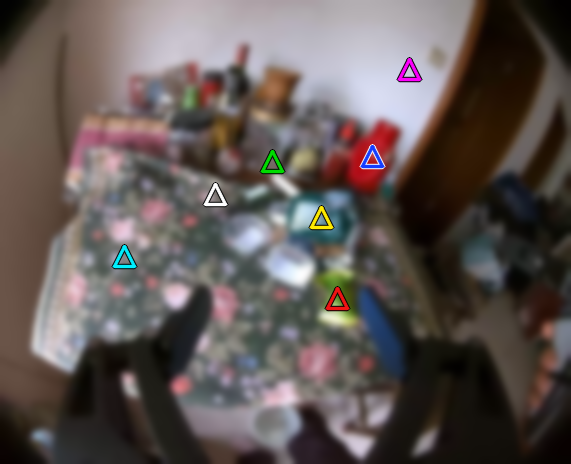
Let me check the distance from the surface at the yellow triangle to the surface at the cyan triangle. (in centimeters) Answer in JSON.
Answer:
{"result_cm": 32.7}
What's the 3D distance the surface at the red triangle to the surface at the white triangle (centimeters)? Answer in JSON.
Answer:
{"result_cm": 30.0}
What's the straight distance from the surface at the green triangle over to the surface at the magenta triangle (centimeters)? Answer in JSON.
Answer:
{"result_cm": 64.8}
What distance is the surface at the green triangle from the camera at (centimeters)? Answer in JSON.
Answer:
{"result_cm": 49.0}
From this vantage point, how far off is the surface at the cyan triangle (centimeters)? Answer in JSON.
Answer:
{"result_cm": 28.6}
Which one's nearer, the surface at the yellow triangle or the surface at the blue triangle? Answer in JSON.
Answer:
{"result": "surface at the yellow triangle"}
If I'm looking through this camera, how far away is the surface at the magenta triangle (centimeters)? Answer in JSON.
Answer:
{"result_cm": 54.3}
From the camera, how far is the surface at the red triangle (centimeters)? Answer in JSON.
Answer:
{"result_cm": 30.7}
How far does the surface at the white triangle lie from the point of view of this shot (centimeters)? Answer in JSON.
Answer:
{"result_cm": 42.1}
